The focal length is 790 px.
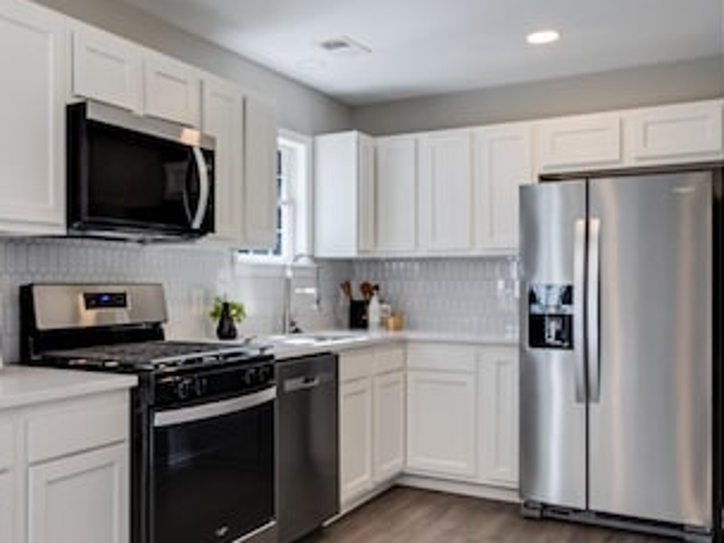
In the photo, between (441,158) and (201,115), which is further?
(441,158)

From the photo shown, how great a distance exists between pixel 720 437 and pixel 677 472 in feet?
0.98

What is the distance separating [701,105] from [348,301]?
92.4 inches

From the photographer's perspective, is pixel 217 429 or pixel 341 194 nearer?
pixel 217 429

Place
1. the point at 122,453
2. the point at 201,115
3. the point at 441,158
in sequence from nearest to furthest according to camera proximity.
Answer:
the point at 122,453 → the point at 201,115 → the point at 441,158

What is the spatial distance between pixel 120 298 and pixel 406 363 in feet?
6.62

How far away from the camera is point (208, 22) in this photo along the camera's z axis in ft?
12.5

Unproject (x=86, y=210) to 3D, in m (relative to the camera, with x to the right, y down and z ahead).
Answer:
(-0.96, -0.21, 2.63)

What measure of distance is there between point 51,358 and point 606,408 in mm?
2658

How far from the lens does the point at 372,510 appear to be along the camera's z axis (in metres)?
4.33

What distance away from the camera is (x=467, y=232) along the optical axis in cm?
496

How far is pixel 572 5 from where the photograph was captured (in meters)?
3.86

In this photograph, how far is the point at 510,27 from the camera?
162 inches

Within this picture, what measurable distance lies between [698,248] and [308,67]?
2.27 metres

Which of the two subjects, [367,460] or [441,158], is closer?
[367,460]

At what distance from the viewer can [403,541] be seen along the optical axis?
12.5 ft

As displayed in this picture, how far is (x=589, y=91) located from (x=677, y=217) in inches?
56.7

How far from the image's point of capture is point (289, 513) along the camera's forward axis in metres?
3.44

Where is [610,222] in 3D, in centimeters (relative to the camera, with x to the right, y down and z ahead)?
(116, -23, 403)

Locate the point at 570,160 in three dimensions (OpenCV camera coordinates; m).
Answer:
(1.15, -0.62, 4.74)

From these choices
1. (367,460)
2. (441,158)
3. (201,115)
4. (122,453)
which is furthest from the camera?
(441,158)

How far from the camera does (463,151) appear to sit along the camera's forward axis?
16.3 ft

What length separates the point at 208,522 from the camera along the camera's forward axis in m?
2.75
